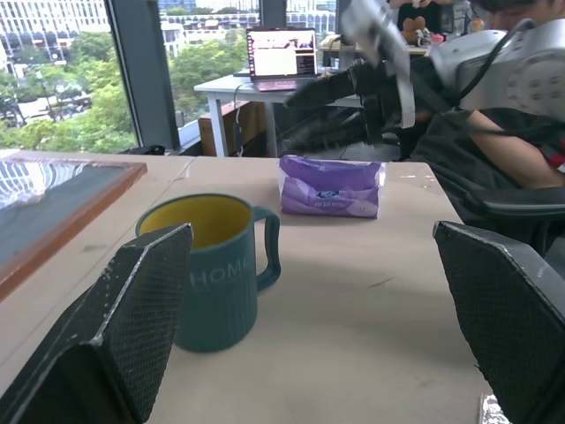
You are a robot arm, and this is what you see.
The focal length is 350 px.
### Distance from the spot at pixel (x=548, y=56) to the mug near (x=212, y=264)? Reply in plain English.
The Euclidean distance from the mug near (x=212, y=264) to the spot at pixel (x=548, y=56) measures 27.5cm.

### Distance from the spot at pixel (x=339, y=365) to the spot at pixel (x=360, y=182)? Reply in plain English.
The Euclidean distance from the spot at pixel (x=360, y=182) to the spot at pixel (x=339, y=365) measures 22.7cm.

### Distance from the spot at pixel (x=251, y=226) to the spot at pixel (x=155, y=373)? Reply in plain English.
The Euclidean distance from the spot at pixel (x=155, y=373) to the spot at pixel (x=251, y=226) measures 16.3cm.

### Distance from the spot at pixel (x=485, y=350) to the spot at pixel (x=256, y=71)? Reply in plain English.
The Euclidean distance from the spot at pixel (x=256, y=71) to the spot at pixel (x=485, y=350) measures 144.8cm.

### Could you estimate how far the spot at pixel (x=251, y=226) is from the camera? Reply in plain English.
The estimated depth of the spot at pixel (x=251, y=226) from the camera is 23.4cm.

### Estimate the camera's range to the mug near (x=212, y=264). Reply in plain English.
The range from the camera to the mug near (x=212, y=264) is 21.5cm.

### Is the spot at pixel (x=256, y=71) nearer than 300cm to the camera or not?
Yes.

